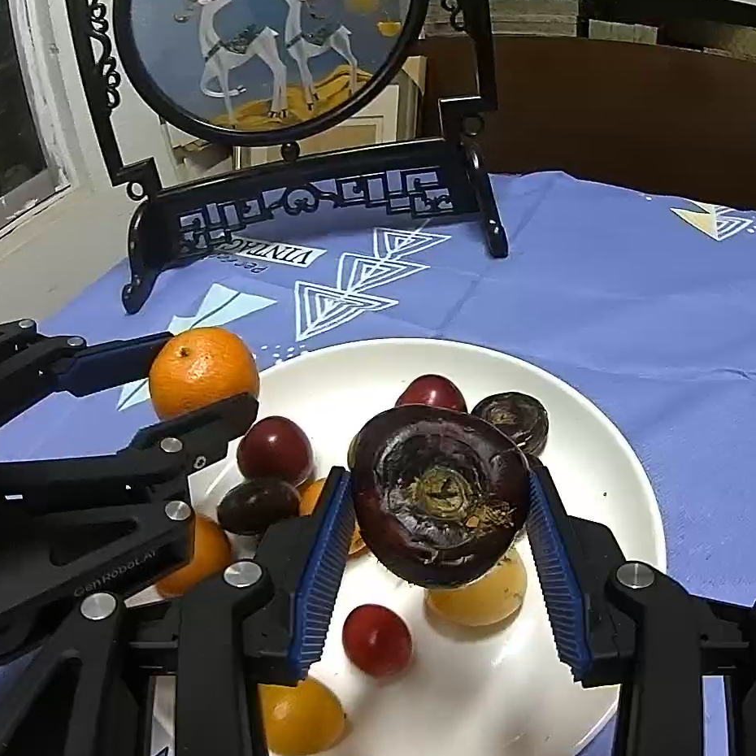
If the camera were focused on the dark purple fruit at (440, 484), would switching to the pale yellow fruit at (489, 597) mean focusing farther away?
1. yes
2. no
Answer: 1
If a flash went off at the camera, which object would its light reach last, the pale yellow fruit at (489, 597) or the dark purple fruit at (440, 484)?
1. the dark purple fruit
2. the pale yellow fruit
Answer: 2
